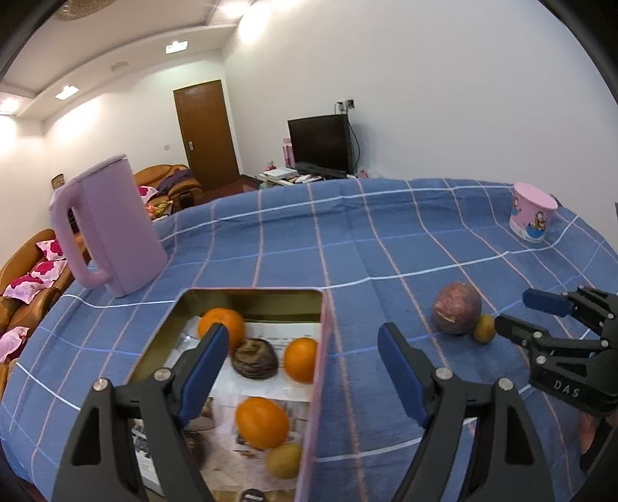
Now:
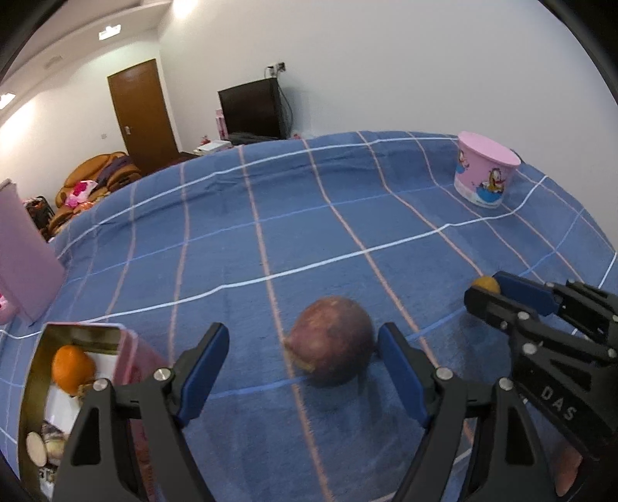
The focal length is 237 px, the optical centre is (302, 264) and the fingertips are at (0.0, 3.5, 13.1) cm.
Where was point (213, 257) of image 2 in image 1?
[351, 259]
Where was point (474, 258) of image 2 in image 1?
[525, 274]
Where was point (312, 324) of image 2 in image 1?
[454, 294]
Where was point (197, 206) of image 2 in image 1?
[324, 220]
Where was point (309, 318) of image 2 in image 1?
[451, 291]
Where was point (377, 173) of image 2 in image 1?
[457, 213]
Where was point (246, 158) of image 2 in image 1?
[364, 189]
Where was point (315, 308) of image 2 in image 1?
[454, 286]
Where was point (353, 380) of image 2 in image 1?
[465, 336]
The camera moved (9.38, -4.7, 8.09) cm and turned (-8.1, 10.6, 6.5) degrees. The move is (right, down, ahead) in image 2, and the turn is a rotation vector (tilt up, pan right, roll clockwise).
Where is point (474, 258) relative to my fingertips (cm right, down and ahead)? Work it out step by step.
In image 1: (525, 274)
Lens distortion: too large to triangulate
Depth by eye ≈ 18.0 cm
Right of the camera ≈ 16.3 cm
Down from the camera ≈ -0.5 cm
From the fingertips = (right, down, depth) − fingertips = (16.3, -0.5, 18.0) − (0.0, 3.5, 13.1) = (16.3, -4.0, 4.9) cm
Between the fingers? no
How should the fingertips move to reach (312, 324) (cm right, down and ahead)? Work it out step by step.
In image 1: (454, 294)
Lens distortion: too large to triangulate
Depth by eye ≈ 11.7 cm
Right of the camera = (x − centre x) × depth / focal length = (312 − 302) × 11.7 / 237 = 0.5 cm
Down from the camera = (y − centre y) × depth / focal length = (324 − 264) × 11.7 / 237 = 3.0 cm
From the fingertips = (right, down, depth) − fingertips = (0.5, 3.0, 11.7) − (0.0, 3.5, 13.1) = (0.5, -0.5, -1.4) cm
Between the fingers? yes
